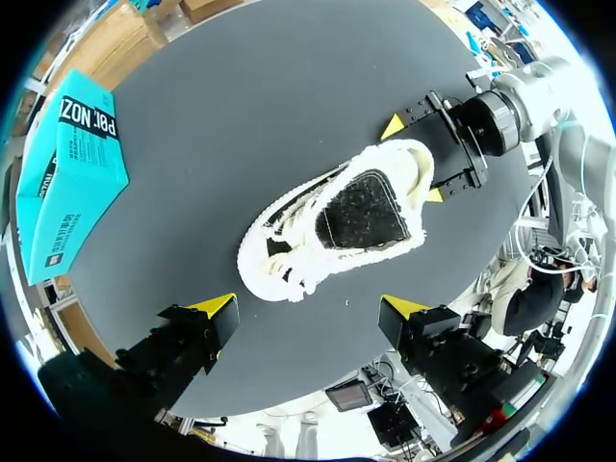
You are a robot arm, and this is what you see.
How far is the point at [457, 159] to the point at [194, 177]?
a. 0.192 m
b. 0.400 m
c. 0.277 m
b. 0.400 m
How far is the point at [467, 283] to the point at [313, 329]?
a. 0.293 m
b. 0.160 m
a. 0.293 m
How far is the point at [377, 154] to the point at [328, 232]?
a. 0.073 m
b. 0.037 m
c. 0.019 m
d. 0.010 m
a. 0.073 m
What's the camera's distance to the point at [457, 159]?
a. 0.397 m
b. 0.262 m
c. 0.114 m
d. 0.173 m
b. 0.262 m
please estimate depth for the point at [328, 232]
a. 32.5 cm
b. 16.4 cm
b. 16.4 cm
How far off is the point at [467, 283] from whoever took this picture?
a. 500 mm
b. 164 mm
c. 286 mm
c. 286 mm
